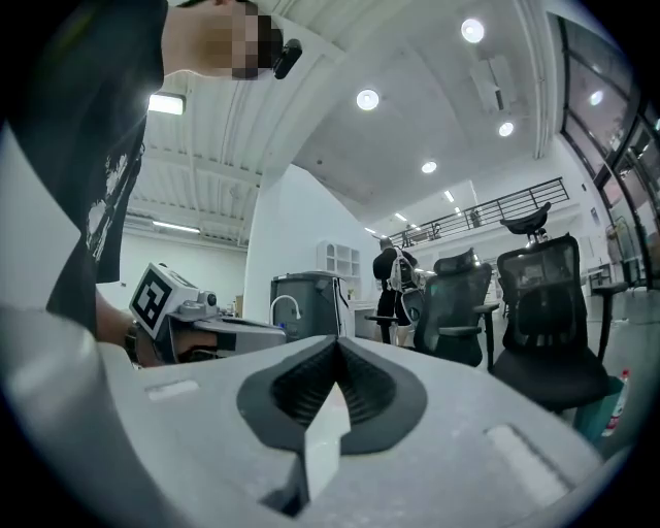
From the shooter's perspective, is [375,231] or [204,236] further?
[375,231]

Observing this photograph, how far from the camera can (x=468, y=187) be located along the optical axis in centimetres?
508.5

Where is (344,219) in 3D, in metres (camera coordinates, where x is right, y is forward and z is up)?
(0.283, 3.826, 1.002)

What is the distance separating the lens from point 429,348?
877mm

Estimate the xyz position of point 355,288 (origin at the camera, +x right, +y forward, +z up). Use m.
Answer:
(0.468, 3.316, -0.636)

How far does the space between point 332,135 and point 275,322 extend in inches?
212.67

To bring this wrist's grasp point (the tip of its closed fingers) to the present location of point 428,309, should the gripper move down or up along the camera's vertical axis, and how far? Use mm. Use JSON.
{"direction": "down", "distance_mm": 324}

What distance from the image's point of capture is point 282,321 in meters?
1.40

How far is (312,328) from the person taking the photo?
124.5 cm

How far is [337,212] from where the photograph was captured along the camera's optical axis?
3.70 metres

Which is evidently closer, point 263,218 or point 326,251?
point 263,218

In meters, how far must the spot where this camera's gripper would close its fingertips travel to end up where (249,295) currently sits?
1.58

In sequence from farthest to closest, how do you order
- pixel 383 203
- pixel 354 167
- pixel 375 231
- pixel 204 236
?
pixel 375 231
pixel 383 203
pixel 354 167
pixel 204 236

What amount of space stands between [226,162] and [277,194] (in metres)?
1.04

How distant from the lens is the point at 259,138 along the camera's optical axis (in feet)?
4.96

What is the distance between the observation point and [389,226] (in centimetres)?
913.3

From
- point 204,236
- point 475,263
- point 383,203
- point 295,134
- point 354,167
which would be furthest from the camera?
point 383,203

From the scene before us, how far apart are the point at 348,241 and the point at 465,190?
6.25 m

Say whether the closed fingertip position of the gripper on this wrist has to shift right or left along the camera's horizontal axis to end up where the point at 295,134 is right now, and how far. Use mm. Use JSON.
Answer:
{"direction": "left", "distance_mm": 379}

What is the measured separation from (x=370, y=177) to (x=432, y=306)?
646.0 cm

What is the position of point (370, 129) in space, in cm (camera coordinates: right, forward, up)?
(116.4, 399.6, 408.1)

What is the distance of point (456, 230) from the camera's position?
17.092 feet

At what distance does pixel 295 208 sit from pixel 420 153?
5103 mm

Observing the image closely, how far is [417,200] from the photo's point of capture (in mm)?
6656

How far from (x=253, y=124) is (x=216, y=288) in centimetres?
423.5

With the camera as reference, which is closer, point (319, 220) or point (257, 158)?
point (257, 158)

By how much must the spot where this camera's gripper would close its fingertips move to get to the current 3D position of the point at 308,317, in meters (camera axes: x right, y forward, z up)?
(-0.205, 1.167, -0.445)
